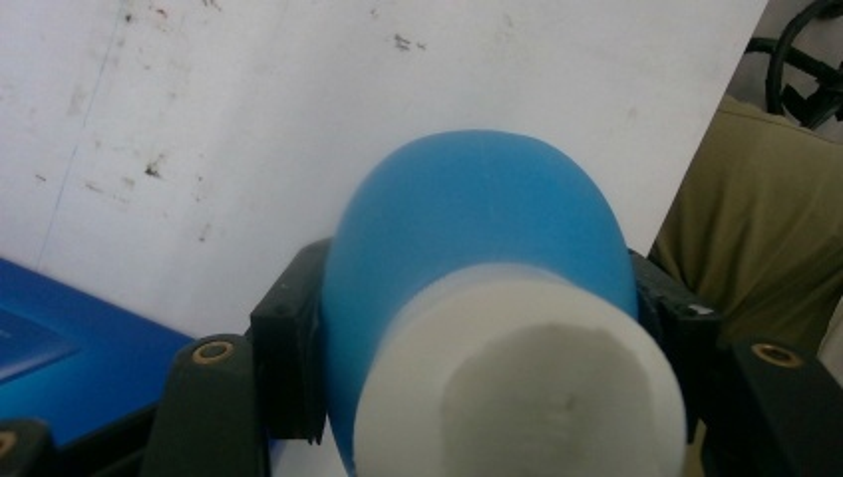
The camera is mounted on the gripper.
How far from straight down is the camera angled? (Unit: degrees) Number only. 6
